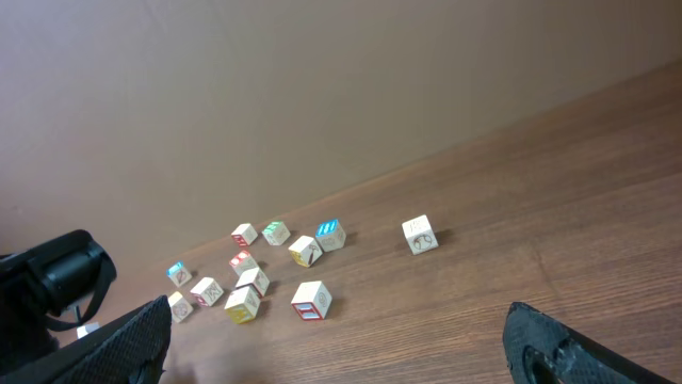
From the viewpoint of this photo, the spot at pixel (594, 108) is 49.1 centimeters away.
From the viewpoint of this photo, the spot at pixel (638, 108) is 44.0 centimeters away.
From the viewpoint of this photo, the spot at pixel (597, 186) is 35.7 centimeters away.
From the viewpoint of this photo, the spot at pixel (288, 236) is 58.6 centimeters away.
